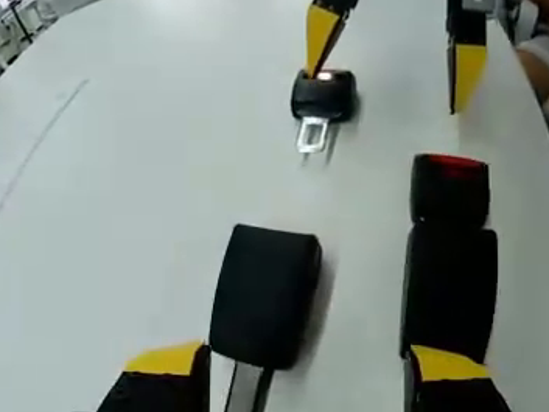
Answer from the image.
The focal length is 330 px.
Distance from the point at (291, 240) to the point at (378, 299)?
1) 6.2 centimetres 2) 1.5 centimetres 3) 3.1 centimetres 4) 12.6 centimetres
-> 1)
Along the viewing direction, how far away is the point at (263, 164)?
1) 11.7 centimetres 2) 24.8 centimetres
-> 2)
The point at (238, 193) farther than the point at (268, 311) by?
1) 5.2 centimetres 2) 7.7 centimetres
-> 2)
